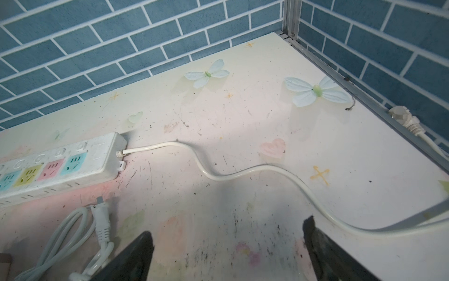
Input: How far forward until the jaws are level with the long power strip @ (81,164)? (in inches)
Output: Around 5.8 inches
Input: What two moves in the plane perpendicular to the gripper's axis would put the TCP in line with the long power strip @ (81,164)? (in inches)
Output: Left: 9.2 inches; down: 2.0 inches
